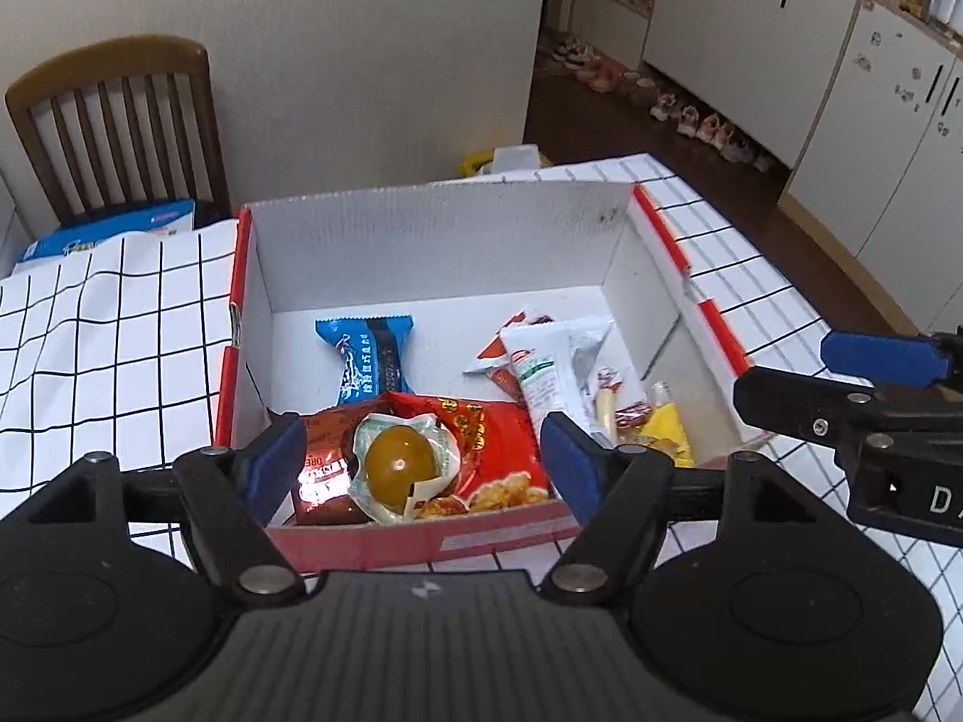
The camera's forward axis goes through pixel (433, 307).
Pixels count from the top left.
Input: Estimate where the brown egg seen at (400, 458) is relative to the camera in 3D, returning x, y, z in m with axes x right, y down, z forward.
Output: (-0.011, 0.081, 0.256)
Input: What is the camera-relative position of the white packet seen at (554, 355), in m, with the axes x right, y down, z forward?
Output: (0.077, 0.035, 0.303)
